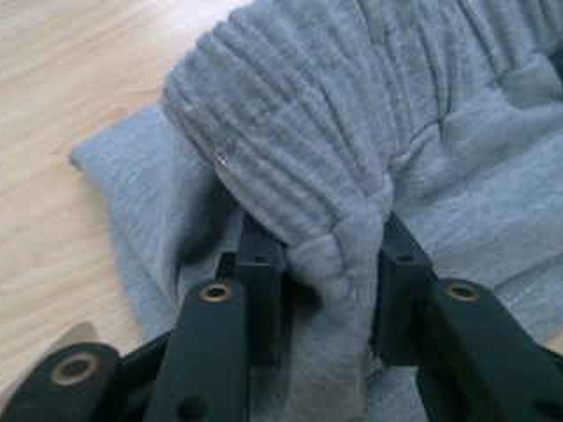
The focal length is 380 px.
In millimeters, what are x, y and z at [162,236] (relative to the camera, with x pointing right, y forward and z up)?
(-32, 103, -7)

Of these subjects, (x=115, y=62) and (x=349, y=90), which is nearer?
(x=349, y=90)

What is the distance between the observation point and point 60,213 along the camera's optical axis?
14.7 cm

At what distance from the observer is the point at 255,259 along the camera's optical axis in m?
0.080

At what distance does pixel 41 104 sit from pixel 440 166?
0.589ft

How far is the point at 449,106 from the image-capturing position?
0.114 m

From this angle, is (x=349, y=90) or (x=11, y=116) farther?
(x=11, y=116)

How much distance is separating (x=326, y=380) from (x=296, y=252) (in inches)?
1.14

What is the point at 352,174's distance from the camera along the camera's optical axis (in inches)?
3.47

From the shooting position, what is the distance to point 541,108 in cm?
13.5

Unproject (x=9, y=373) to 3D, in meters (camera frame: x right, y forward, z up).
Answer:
(-0.085, 0.117, -0.051)

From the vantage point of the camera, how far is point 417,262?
0.253 ft

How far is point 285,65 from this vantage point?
85 millimetres

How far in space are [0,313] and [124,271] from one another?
0.047m

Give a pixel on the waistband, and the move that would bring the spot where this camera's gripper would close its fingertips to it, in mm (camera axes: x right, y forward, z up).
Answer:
(335, 255), offset (3, -30, -2)

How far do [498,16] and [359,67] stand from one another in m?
0.052

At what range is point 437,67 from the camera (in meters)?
0.104

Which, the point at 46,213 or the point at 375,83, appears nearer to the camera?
the point at 375,83
